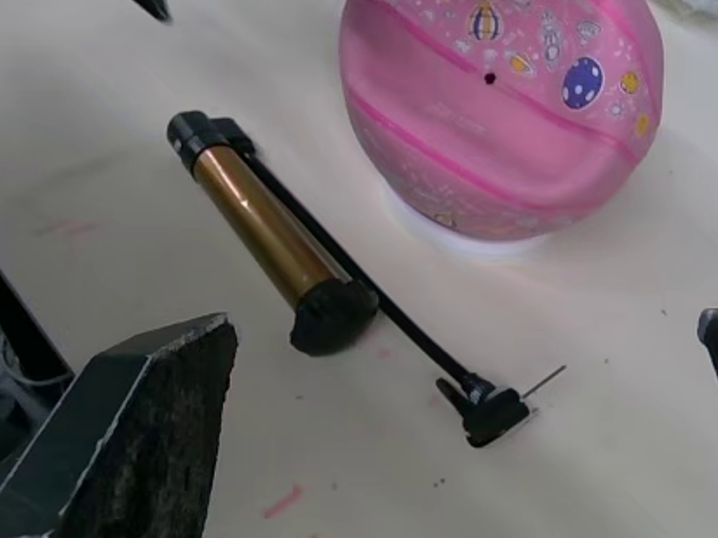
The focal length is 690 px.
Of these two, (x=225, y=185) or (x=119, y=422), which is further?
(x=225, y=185)

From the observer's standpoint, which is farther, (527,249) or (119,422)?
(527,249)

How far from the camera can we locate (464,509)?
0.294 m

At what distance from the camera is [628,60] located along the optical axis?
312 millimetres

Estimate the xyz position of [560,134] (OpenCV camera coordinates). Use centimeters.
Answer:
(9.8, -6.5, 32.8)

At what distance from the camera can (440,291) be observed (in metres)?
0.376

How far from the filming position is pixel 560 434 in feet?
1.053

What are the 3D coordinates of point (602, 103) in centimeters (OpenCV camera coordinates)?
(11.4, -7.8, 31.6)

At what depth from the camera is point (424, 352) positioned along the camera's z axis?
34.9cm

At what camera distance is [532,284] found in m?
0.383

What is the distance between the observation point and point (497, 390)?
318mm

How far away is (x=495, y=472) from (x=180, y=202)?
0.236 meters

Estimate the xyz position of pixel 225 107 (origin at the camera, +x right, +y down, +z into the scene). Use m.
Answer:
(-0.089, -0.109, 0.470)

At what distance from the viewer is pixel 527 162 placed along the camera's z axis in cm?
33.2

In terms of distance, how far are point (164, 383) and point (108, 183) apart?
0.367m

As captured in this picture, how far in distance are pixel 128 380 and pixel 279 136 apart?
0.395 metres

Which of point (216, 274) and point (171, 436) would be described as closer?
point (171, 436)

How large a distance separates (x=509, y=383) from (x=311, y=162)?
0.192m

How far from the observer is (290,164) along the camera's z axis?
43.6cm

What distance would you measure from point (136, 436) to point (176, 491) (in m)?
0.012
